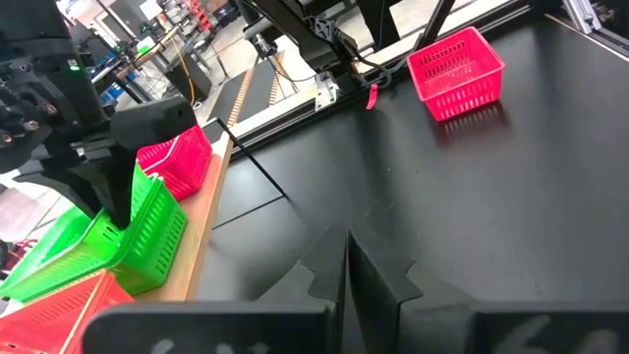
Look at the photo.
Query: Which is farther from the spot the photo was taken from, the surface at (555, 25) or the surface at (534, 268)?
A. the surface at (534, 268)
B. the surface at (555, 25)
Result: B
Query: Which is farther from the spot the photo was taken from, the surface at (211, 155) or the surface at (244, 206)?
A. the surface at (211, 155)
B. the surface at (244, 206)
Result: B
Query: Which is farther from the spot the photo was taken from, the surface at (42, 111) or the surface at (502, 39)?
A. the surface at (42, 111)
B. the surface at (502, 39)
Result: B
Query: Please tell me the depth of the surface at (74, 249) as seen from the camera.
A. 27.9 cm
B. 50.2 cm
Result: A
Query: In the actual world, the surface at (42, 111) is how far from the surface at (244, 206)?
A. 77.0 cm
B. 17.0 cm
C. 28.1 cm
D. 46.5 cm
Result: D
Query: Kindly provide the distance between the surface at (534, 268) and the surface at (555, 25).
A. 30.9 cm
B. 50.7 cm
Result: B
